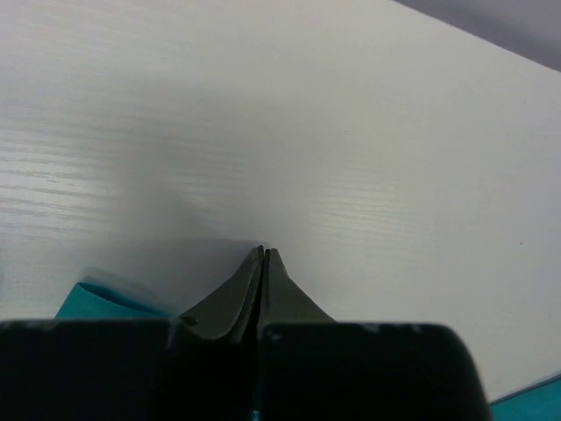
Out of the surface at x=499, y=319 and the table at x=351, y=132, the one further from the camera is the surface at x=499, y=319.
Of the two, the surface at x=228, y=20 and the surface at x=461, y=187, the one nearest the camera is the surface at x=228, y=20.
Relative to the camera, the surface at x=152, y=159 sits at a depth of 13.3 cm.
The real-world distance between the table at x=351, y=132 and the surface at x=499, y=319 is approximately 16.2 cm.
In this photo, of the surface at x=284, y=243 and the surface at x=514, y=280, the more distant one is the surface at x=514, y=280.
The camera depth at the surface at x=45, y=367 is 3.0 cm.
